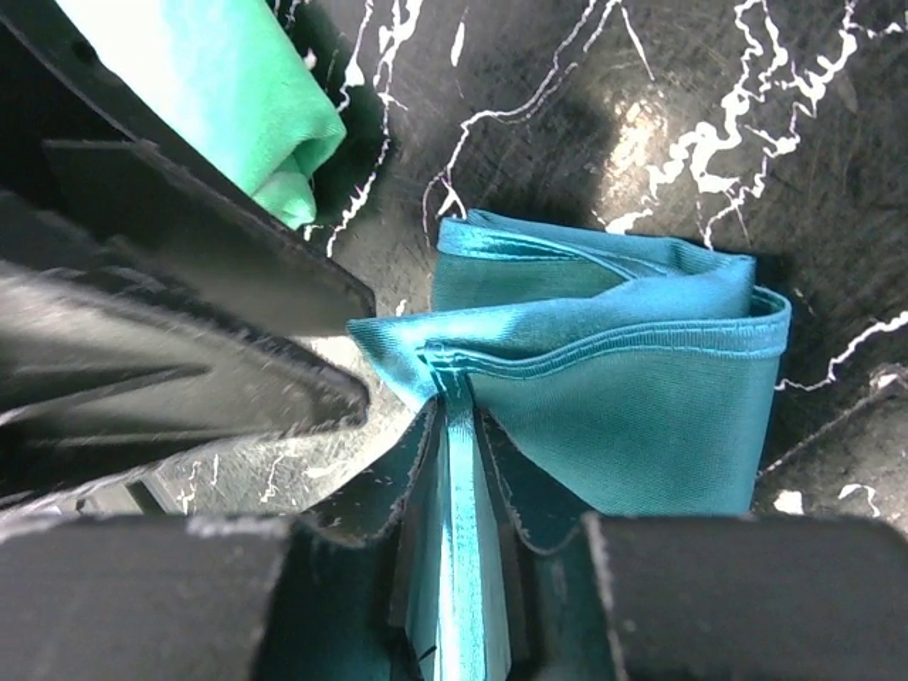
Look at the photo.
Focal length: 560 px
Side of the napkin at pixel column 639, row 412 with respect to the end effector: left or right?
My answer: right.

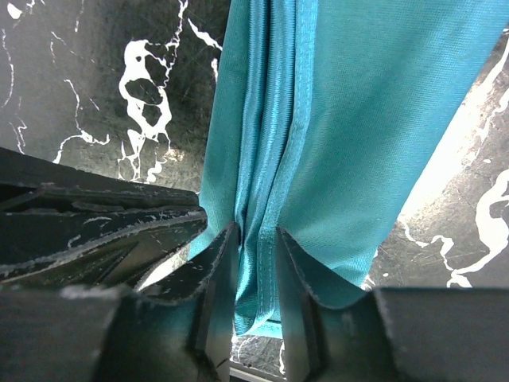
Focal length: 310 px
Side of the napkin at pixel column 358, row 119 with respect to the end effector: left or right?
My answer: right.

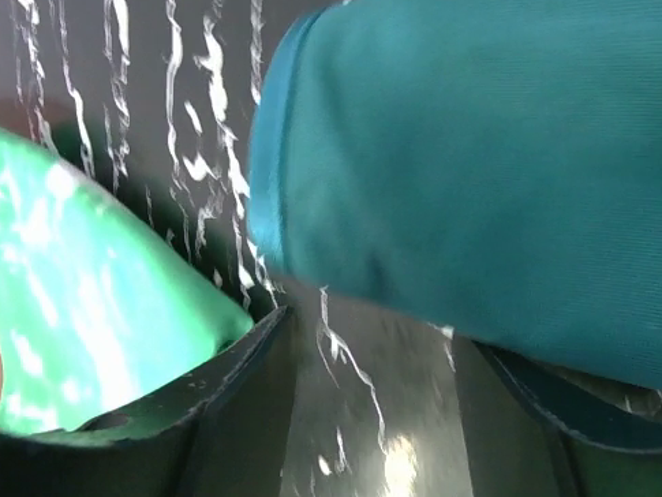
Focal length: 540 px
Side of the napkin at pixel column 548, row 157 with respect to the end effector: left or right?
My answer: right.

